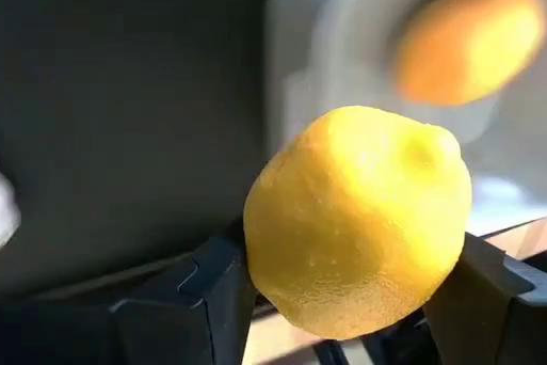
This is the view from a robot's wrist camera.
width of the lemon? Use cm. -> 5.7 cm
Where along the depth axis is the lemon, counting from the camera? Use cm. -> 6.9 cm
